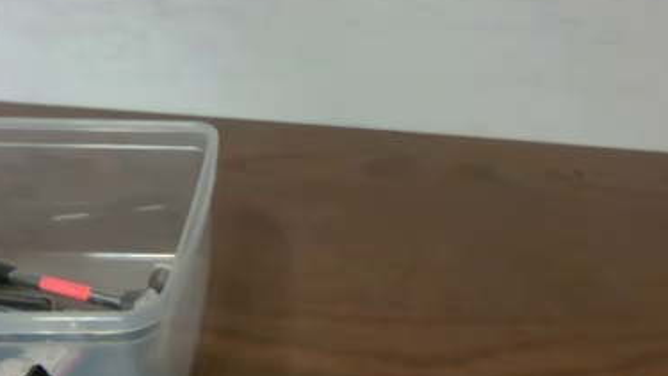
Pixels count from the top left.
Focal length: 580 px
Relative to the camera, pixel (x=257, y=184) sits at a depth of 50.8 cm.
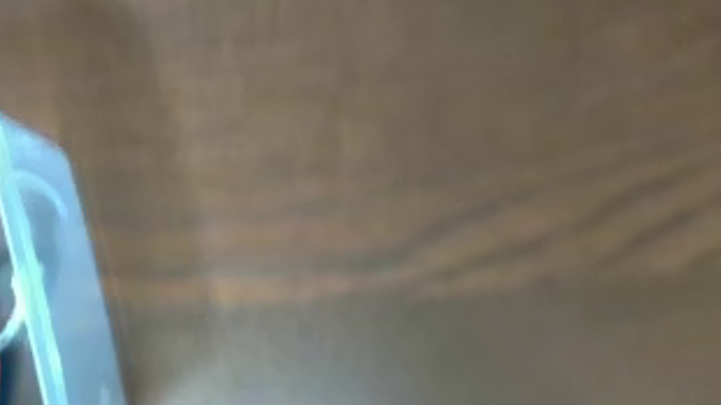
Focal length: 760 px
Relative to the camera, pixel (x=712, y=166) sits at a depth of 37.7 cm.
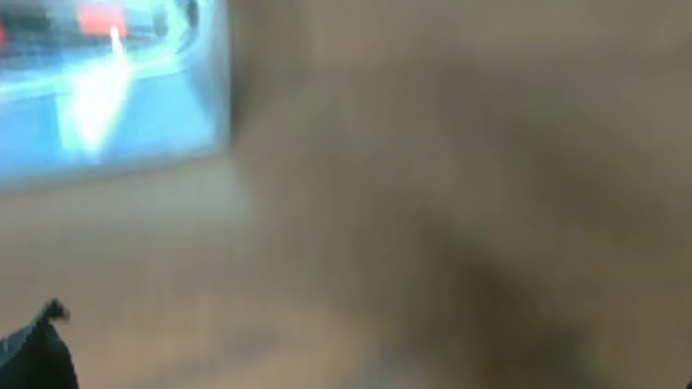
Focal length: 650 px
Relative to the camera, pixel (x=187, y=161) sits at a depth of 39.6 cm.
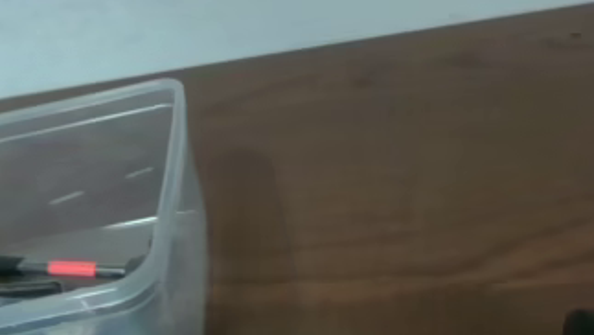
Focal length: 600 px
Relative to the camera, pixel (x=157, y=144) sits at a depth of 37.8 cm.
